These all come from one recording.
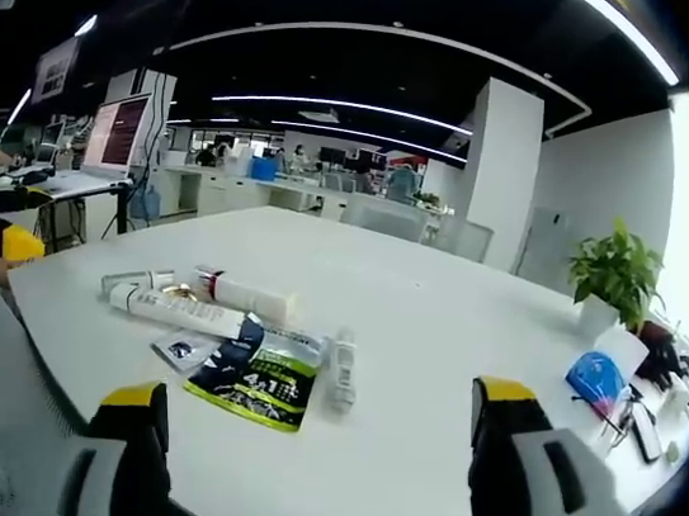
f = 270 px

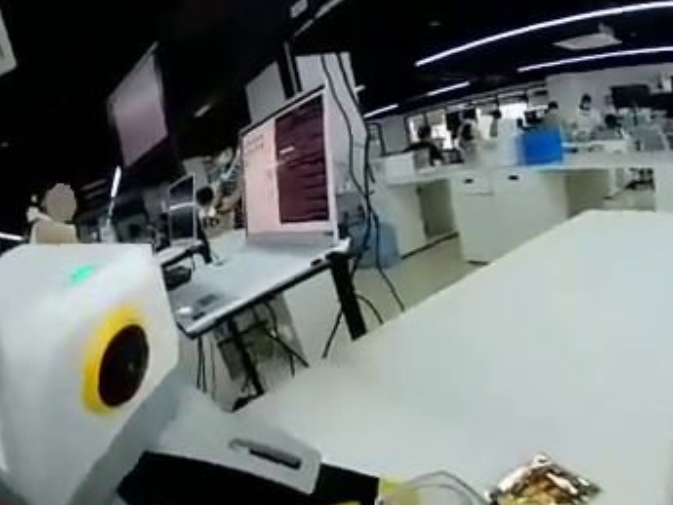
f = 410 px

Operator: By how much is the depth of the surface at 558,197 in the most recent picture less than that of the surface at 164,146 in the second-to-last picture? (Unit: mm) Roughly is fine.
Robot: 483 mm
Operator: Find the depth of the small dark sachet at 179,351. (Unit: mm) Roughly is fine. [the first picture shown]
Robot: 234 mm
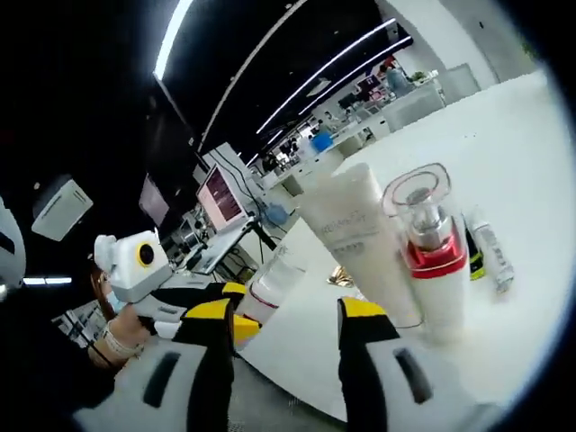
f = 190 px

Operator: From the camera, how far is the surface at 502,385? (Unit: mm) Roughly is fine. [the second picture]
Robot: 370 mm
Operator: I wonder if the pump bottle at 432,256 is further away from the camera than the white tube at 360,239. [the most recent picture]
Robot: nope
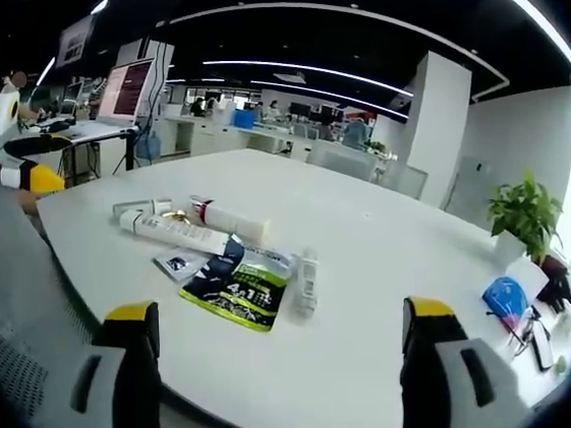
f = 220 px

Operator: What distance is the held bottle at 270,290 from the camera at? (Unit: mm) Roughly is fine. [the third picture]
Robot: 137 mm
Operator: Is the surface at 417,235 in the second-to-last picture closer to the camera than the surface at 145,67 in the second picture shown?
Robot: yep
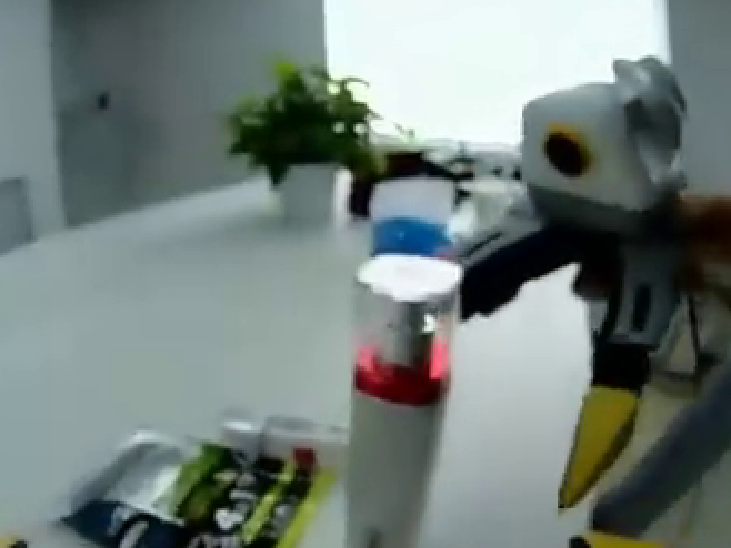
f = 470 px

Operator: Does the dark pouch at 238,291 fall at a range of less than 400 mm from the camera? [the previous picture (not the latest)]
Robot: yep
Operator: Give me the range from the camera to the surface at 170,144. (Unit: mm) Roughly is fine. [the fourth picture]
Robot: 3265 mm
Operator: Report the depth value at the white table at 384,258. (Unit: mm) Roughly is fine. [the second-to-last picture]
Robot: 399 mm
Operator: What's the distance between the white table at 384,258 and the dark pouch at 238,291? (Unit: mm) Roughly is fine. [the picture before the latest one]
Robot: 300 mm
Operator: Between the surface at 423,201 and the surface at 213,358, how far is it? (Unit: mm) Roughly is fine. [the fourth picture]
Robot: 2859 mm
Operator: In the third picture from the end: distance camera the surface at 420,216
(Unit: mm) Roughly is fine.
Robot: 72 mm
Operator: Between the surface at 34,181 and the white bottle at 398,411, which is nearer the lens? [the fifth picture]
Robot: the white bottle at 398,411
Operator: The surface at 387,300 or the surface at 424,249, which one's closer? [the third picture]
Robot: the surface at 424,249
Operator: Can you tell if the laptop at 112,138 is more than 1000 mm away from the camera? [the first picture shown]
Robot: nope
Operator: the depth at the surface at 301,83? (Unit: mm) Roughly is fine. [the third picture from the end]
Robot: 3975 mm
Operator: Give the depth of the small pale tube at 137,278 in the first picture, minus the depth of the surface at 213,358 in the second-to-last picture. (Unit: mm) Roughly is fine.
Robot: 140 mm
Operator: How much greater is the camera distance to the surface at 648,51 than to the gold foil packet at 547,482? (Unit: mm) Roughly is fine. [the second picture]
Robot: 3641 mm
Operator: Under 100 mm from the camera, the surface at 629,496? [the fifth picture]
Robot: nope
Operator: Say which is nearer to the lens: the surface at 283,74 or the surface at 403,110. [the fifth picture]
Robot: the surface at 283,74
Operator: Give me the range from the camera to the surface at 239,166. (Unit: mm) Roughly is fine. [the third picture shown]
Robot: 4766 mm
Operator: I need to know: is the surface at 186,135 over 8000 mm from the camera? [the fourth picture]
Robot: nope
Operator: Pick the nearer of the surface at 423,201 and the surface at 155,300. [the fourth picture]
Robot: the surface at 155,300
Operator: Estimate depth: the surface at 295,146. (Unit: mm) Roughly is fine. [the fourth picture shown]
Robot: 2435 mm
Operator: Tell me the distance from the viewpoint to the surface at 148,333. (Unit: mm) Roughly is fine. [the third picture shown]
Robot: 128 mm
